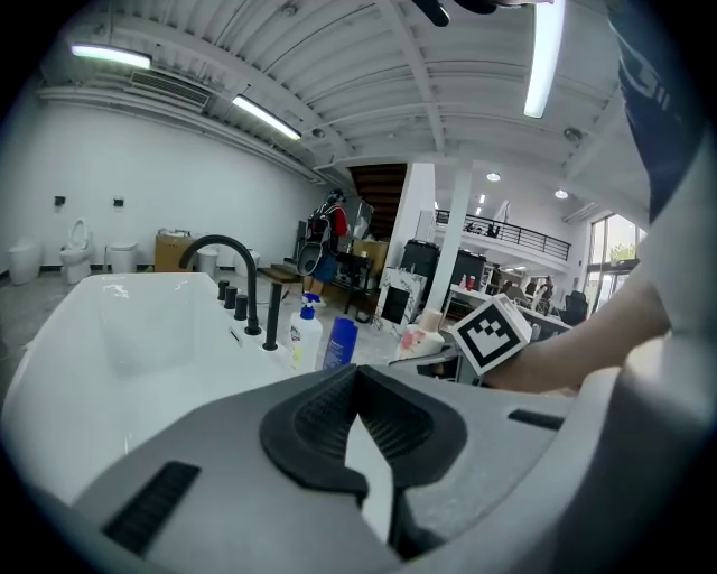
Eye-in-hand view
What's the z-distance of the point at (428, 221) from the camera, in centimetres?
Along the camera's viewing axis, the point at (428, 221) is 355.5 cm out.

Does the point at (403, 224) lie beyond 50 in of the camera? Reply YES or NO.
YES

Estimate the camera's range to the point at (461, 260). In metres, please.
From the viewpoint of this photo, the point at (461, 260) is 2.288 m away.

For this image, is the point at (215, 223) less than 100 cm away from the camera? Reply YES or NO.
NO

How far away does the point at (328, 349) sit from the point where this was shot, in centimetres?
In this image, the depth of the point at (328, 349) is roughly 31.9 cm.

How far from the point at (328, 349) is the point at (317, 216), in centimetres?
As the crow flies, the point at (317, 216) to the point at (328, 349) is 198.7 cm.

